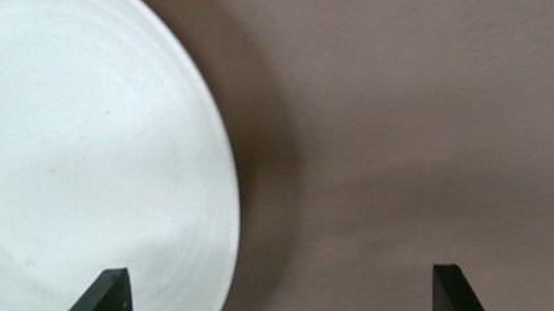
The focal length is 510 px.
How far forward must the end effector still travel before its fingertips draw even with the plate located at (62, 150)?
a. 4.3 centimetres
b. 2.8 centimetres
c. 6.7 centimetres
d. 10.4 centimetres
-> c. 6.7 centimetres
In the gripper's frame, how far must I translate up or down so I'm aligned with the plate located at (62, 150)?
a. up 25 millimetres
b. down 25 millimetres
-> a. up 25 millimetres
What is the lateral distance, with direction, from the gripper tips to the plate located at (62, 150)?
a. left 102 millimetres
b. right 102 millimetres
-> a. left 102 millimetres
